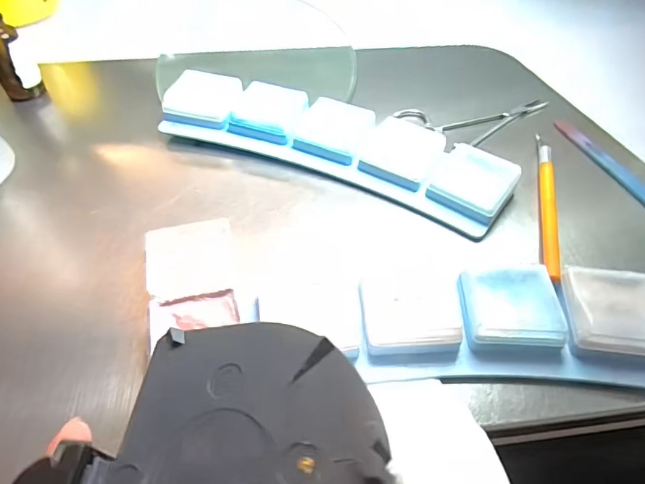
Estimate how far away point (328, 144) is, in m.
0.278
